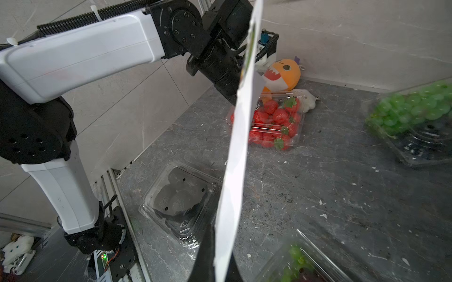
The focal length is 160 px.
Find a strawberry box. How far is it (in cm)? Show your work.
Pixel: (278, 116)
Endpoints: (272, 148), (283, 92)
Apparent size = √((283 - 272)² + (148 - 92)²) = 57 px
Real size ≈ 16.0 cm
Distance = focal length × real size / apparent size = 160 × 16.0 / 57 = 44.9 cm
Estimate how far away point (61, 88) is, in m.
0.20
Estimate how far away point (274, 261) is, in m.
0.30
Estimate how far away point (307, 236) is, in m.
0.31
